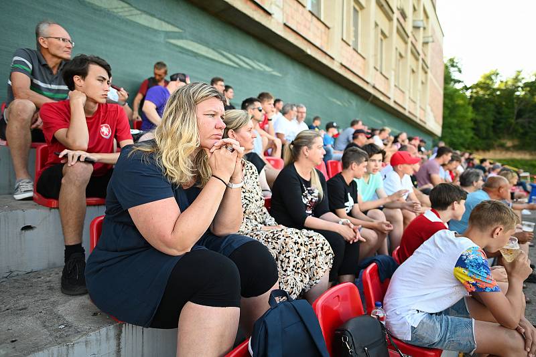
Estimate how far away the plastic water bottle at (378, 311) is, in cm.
211.5
